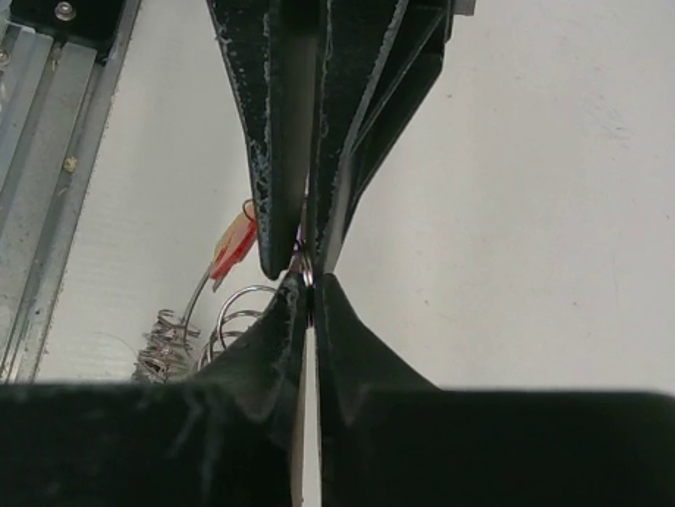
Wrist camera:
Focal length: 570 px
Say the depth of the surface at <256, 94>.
0.127 metres

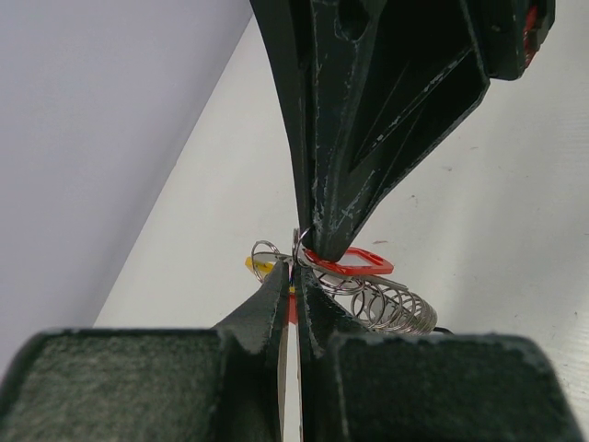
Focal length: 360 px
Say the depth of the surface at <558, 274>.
0.266 metres

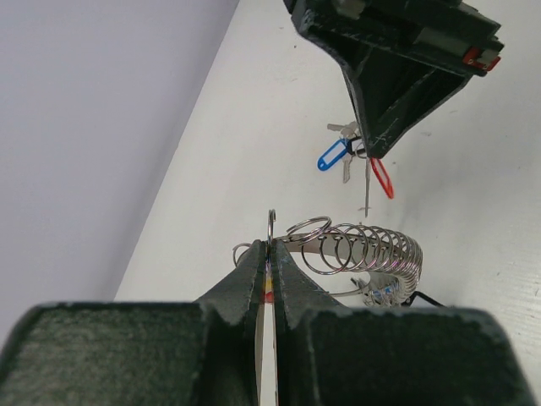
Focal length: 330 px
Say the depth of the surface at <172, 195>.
0.631 metres

